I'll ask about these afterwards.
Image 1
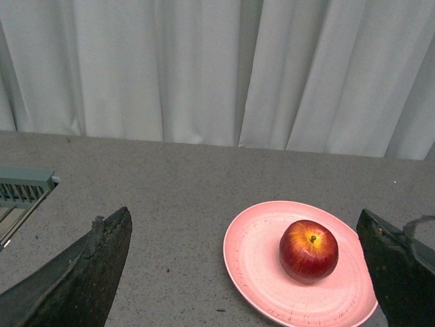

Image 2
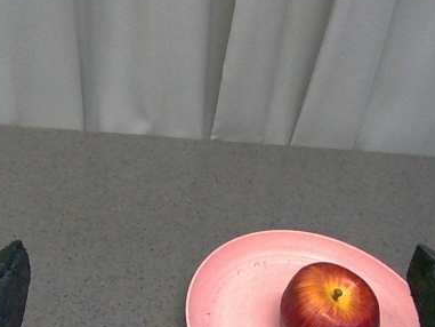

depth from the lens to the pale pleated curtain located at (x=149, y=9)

roughly 617 mm

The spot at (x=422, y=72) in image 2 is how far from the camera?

roughly 693 mm

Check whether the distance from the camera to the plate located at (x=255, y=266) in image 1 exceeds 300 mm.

yes

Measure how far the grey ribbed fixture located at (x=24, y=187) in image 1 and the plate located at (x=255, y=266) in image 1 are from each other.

roughly 505 mm

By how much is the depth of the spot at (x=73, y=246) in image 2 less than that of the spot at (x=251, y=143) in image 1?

229 mm

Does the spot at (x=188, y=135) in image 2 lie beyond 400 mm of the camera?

yes

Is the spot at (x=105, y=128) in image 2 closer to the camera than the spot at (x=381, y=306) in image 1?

no

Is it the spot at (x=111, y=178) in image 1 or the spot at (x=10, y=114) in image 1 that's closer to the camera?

the spot at (x=111, y=178) in image 1

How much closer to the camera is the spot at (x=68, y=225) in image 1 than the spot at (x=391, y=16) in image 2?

172 mm

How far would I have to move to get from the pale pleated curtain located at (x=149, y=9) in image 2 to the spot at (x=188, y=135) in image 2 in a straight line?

roughly 201 mm

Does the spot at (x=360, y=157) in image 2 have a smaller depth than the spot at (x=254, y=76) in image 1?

no

